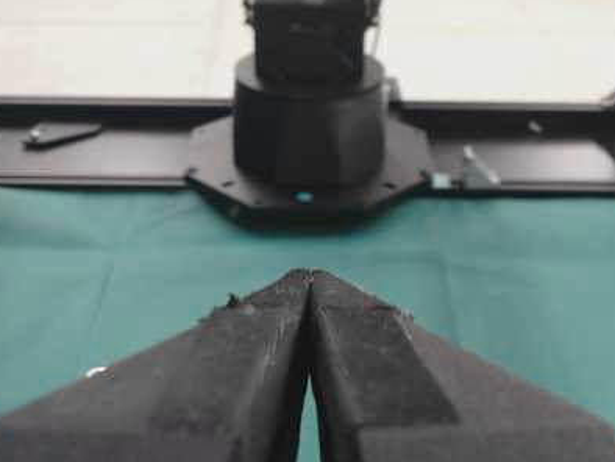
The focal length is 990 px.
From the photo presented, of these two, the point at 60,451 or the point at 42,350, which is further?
the point at 42,350

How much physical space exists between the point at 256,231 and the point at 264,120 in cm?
7.7

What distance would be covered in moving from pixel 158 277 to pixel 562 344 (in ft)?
0.822

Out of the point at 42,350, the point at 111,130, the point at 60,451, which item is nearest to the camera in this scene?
the point at 60,451

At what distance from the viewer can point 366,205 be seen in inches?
27.06

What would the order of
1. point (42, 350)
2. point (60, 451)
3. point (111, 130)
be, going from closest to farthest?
point (60, 451) < point (42, 350) < point (111, 130)

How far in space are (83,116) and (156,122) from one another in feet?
0.200

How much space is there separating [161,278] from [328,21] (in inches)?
7.87

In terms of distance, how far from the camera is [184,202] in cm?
70.3

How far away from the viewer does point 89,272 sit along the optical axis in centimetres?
62.1

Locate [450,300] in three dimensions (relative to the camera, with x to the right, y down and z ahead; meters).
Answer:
(0.089, 0.043, 0.617)

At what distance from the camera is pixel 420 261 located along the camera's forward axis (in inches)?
25.64

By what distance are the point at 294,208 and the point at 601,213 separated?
225mm

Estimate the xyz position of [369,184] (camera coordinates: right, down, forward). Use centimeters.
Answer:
(4.4, -3.3, 71.4)

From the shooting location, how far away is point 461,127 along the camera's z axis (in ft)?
2.802

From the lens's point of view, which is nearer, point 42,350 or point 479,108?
point 42,350

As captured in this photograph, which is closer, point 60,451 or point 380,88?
point 60,451

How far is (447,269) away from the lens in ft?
2.119

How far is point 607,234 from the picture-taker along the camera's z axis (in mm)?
695

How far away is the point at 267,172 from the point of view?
0.704 m

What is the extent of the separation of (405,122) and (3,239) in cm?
35.0

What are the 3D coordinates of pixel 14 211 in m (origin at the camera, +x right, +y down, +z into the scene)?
(-0.200, -0.013, 0.676)

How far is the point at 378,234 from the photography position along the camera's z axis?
67.8cm
